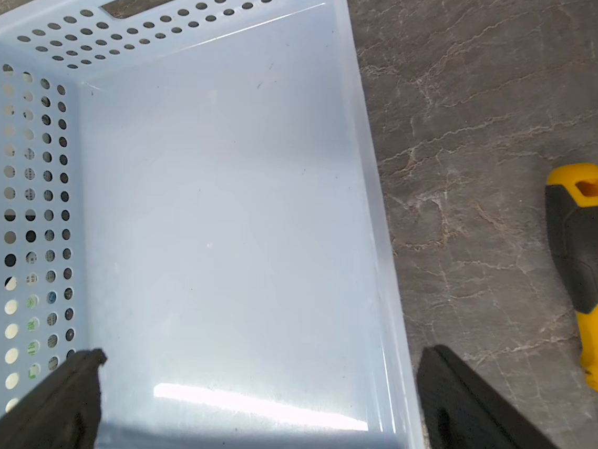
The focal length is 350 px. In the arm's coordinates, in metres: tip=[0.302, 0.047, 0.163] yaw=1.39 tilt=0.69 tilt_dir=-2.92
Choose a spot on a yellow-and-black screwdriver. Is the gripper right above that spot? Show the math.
Yellow-and-black screwdriver: at (591, 242)
Going straight down, the gripper lands at: (329, 294)
Gap right in the picture ≈ 0.134 m
Gap up in the picture ≈ 0.034 m
Picture right, in the arm's axes = (cos(yaw), sin(yaw)) = (cos(1.39), sin(1.39)) = (0.180, 0.984)
Picture up, in the arm's axes = (-sin(yaw), cos(yaw)) = (-0.984, 0.180)
Move = gap right * picture right + gap up * picture up = 0.134 * (0.180, 0.984) + 0.034 * (-0.984, 0.180) = (-0.009, 0.138) m
Goal = tip + move = (0.302, 0.047) + (-0.009, 0.138) = (0.293, 0.185) m
Length of the move = sqrt((-0.009)^2 + 0.138^2) = 0.138 m
Lined up (within 0.02 m)? 0.138 >= 0.02, so no
